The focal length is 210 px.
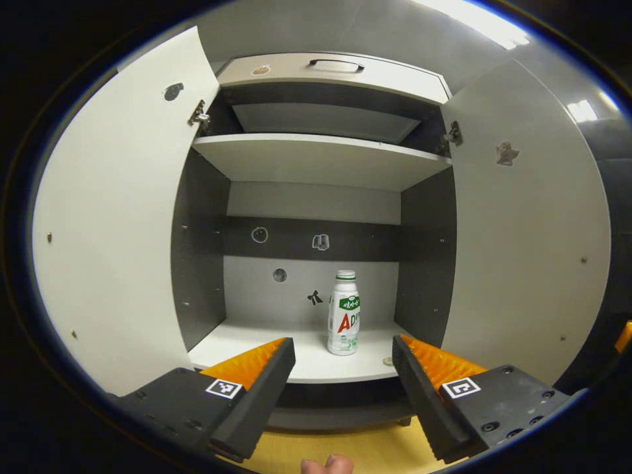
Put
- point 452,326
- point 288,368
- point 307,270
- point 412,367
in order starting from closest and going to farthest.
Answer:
point 412,367 → point 288,368 → point 452,326 → point 307,270

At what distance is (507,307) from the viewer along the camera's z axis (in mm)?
174

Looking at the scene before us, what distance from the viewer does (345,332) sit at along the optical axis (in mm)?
384

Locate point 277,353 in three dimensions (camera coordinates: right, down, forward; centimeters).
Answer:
(-2.9, 8.9, 12.1)

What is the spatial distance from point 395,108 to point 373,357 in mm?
627

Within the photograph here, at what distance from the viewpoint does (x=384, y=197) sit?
23.70 inches

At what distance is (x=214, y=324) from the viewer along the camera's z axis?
47.0 cm

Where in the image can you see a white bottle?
(343, 313)

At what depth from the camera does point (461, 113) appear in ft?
0.847

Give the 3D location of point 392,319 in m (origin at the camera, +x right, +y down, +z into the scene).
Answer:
(0.230, 0.294, 0.578)

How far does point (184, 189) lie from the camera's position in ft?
1.066

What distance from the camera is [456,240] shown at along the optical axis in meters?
0.318

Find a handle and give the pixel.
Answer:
(336, 64)

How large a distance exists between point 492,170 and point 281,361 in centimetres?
36.6

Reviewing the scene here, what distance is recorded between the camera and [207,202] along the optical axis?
43.6 centimetres

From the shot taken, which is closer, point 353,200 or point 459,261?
point 459,261

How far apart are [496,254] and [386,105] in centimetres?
41.4

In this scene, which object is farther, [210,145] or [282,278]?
[282,278]

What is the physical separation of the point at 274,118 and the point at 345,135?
217 millimetres
